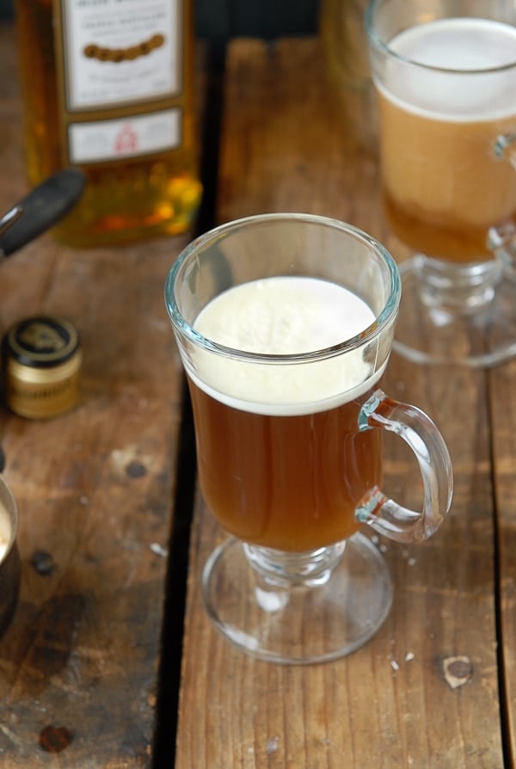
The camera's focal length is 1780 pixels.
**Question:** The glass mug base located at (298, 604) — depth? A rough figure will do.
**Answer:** 67 cm

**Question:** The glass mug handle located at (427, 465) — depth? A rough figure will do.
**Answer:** 60 cm

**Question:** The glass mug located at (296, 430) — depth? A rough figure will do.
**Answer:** 60 cm

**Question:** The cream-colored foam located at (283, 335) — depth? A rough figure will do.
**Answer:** 62 cm

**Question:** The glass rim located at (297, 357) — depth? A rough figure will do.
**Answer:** 58 cm

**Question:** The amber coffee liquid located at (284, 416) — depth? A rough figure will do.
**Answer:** 59 cm

